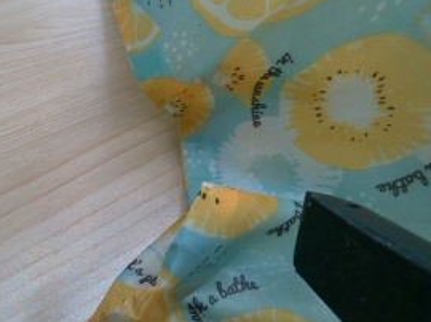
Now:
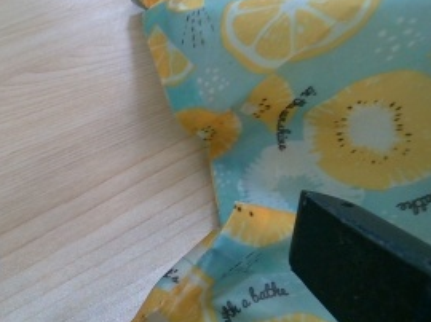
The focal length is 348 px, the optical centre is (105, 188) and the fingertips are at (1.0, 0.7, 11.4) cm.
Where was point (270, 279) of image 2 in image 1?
[239, 272]
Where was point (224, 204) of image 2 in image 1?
[193, 187]
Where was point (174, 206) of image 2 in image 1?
[142, 188]
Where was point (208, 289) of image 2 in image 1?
[173, 288]
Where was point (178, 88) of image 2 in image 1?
[143, 55]
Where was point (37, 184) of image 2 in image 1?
out of view
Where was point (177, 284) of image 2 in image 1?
[141, 277]
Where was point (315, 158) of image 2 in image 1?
[291, 136]
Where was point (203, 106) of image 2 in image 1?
[170, 75]
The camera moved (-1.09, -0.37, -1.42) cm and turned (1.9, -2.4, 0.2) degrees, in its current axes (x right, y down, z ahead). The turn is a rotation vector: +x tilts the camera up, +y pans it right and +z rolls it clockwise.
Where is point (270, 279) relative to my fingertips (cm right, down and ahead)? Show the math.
Match in image 1: (239, 272)
Lens distortion: small, but there's too little parallax to triangulate reliably
Estimated depth ≈ 13.2 cm
Right of the camera = (x - centre x) × depth / focal length = (270 - 105) × 13.2 / 348 = 6.3 cm
Down from the camera = (y - centre y) × depth / focal length = (279 - 188) × 13.2 / 348 = 3.5 cm
Offset = (right, down, depth) - fingertips = (6.3, 3.5, 13.2) - (1.0, 0.7, 11.4) = (5.3, 2.8, 1.8) cm
If I closed now, would that point be between the fingertips? no
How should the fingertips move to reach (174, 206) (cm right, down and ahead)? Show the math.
Match in image 1: (142, 188)
Lens distortion: small
With the camera's turn undone = (142, 188) rotated by (-1.9, 2.4, -0.2) degrees = (157, 199)
Disparity in x = 157 - 174 = -17 px
Pixels from centre = 157 - 105 = 52 px
Depth = (focal length × move right - pixels from centre × move ahead) / disparity = (348 × (-1.09) - 52 × (-1.42)) / (-17) = (-379.32 - (-73.84)) / (-17) = -305.48 / (-17) = 18.0 cm
Right of the camera = (x - centre x) × depth / focal length = (174 - 105) × 18.0 / 348 = 3.6 cm
Down from the camera = (y - centre y) × depth / focal length = (206 - 188) × 18.0 / 348 = 0.9 cm
Offset = (right, down, depth) - fingertips = (3.6, 0.9, 18.0) - (1.0, 0.7, 11.4) = (2.6, 0.2, 6.6) cm
If I closed now, would that point be between the fingertips? no
